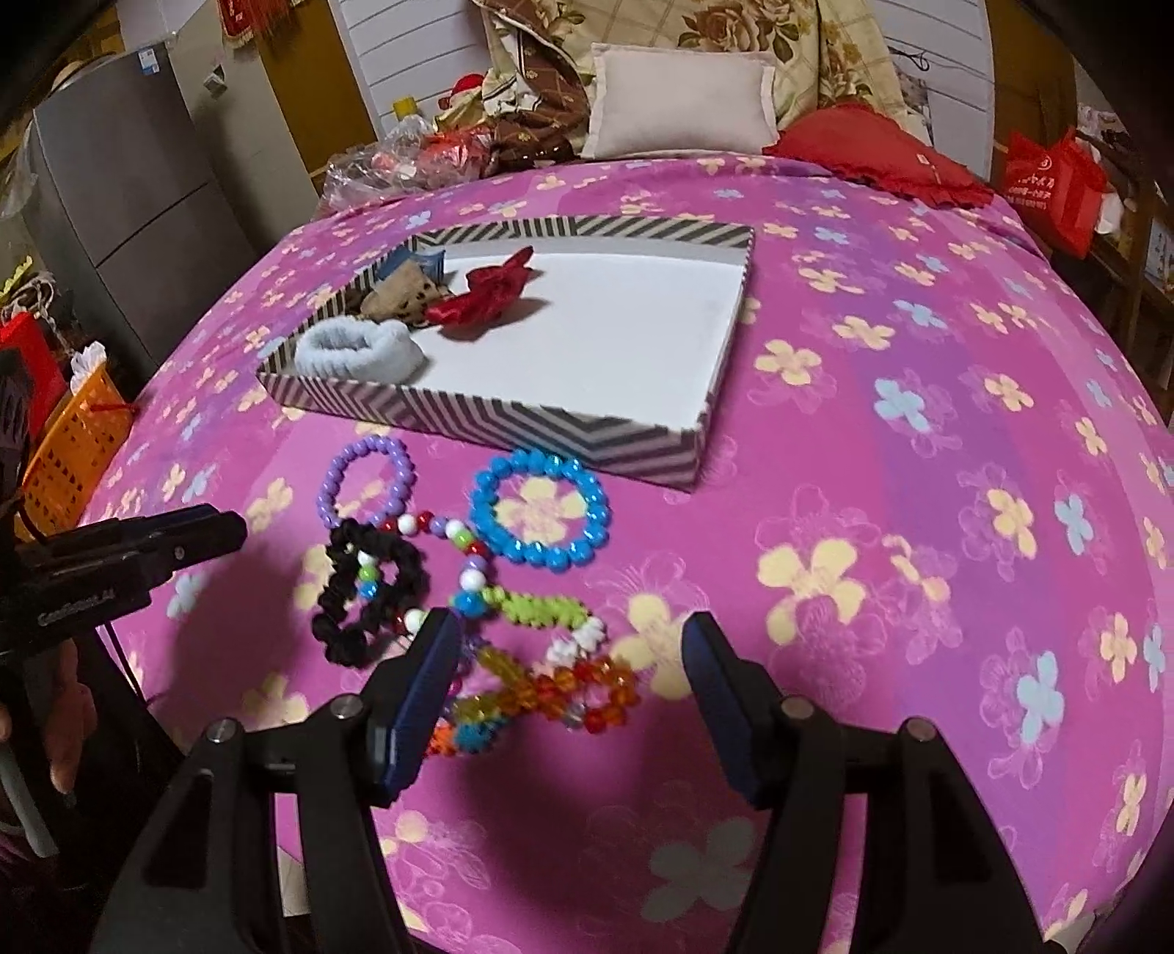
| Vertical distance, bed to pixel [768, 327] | 0.0 inches. |
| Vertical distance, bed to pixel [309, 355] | 1.9 inches. |
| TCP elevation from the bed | 1.2 inches. |
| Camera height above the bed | 6.1 inches. |
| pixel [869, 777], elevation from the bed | 2.7 inches. |
